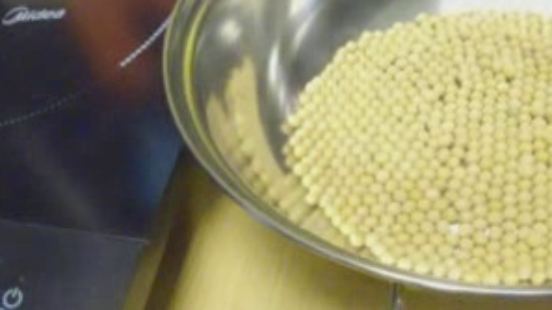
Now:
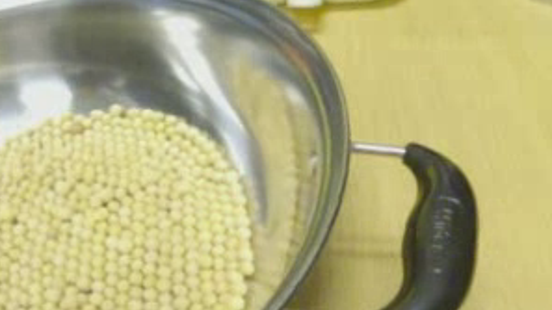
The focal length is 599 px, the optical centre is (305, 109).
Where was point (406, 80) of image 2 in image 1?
out of view
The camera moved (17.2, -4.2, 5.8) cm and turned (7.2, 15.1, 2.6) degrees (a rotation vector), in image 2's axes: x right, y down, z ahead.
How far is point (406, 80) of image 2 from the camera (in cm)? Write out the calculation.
Same point in image 1: out of view, so can't triangulate
Estimated depth ~ 35.0 cm
